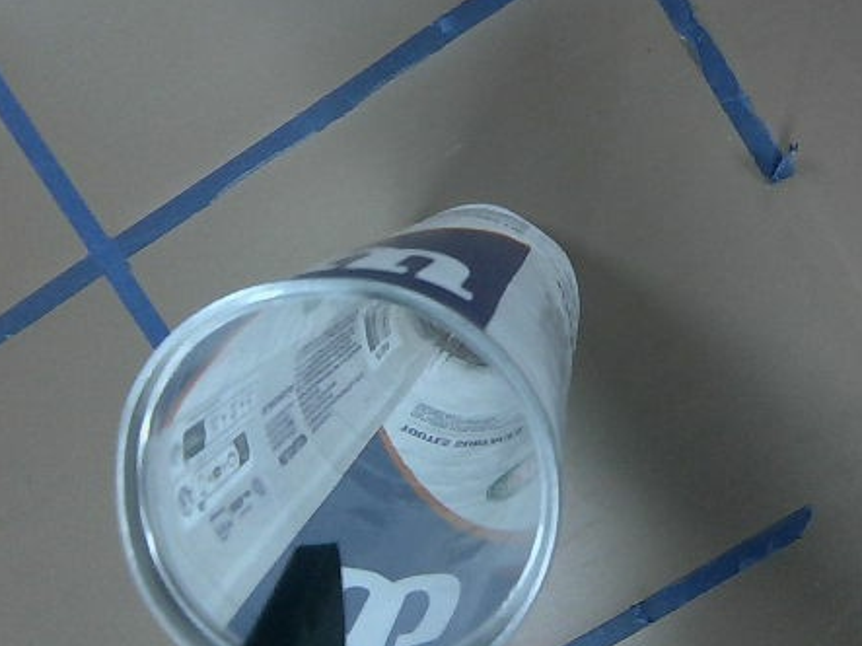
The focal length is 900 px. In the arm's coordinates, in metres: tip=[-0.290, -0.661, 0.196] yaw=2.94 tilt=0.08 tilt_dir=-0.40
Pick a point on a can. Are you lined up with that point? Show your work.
Can: pixel (364, 405)
Spot straight below the gripper: (599, 345)
Gap right in the image ≈ -0.067 m
Gap up in the image ≈ 0.002 m
Image right, in the arm's axes = (cos(yaw), sin(yaw)) = (cos(2.94), sin(2.94)) = (-0.980, 0.200)
Image up, in the arm's axes = (-sin(yaw), cos(yaw)) = (-0.200, -0.980)
Move = gap right × image right + gap up × image up = -0.067 × (-0.980, 0.200) + 0.002 × (-0.200, -0.980) = (0.065, -0.015) m
Target = tip + move = (-0.290, -0.661) + (0.065, -0.015) = (-0.225, -0.676) m
Distance to move = √(0.065² + (-0.015)²) = 0.067 m
Lined up (within 0.02 m)? 0.067 ≥ 0.02, so no
